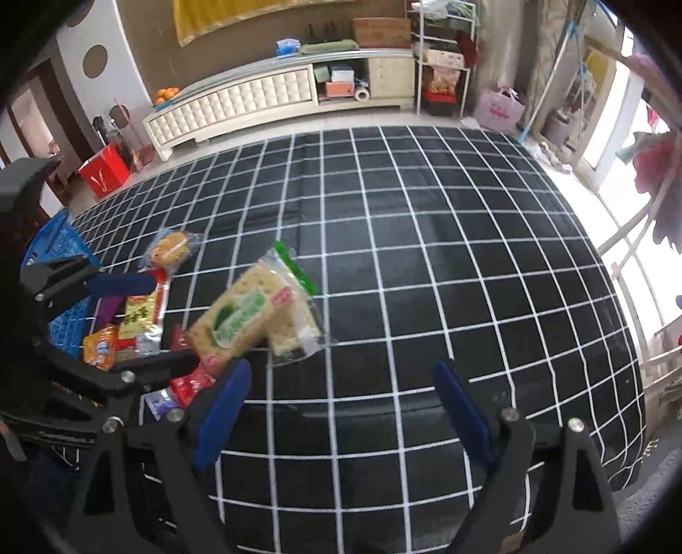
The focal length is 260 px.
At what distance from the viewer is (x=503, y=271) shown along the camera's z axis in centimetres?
22.6

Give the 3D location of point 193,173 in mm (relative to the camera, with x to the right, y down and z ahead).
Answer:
(-262, -207, 373)

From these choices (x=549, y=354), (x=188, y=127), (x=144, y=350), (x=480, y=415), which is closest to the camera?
(x=480, y=415)

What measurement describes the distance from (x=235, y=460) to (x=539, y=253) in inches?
14.25

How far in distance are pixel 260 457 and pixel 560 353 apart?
0.279m

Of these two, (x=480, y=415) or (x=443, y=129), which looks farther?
(x=443, y=129)

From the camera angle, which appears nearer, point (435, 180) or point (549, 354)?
point (549, 354)

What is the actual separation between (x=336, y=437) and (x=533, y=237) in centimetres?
29.6

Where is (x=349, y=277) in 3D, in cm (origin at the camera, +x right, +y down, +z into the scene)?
(0.6, -1.2, 23.8)

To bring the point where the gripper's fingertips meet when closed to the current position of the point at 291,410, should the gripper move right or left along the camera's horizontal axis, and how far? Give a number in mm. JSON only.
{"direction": "left", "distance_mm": 40}

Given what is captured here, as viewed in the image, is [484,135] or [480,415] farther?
[484,135]

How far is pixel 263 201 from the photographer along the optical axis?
305 mm

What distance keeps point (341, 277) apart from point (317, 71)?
1.439 meters

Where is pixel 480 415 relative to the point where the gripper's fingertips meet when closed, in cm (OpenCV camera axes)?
(4.4, 0.5, -5.9)

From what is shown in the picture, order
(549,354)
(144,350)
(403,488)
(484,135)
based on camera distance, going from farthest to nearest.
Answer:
1. (484,135)
2. (144,350)
3. (549,354)
4. (403,488)

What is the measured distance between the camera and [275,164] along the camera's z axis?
13.59 inches

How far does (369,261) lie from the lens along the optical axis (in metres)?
0.245

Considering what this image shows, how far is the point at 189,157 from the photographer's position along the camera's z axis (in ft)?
4.130

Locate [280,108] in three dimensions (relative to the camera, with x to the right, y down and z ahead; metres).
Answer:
(-0.354, -1.044, 1.197)

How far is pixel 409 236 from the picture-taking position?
0.256m

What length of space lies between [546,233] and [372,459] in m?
0.311

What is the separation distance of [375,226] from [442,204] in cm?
8.8

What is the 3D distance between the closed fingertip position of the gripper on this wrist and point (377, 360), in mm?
77

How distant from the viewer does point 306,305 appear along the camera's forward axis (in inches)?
8.58

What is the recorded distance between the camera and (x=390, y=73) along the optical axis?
1057 mm

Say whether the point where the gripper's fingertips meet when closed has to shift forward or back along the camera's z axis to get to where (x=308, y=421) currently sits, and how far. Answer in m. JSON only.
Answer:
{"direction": "forward", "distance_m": 0.051}

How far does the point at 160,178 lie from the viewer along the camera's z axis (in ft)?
1.279
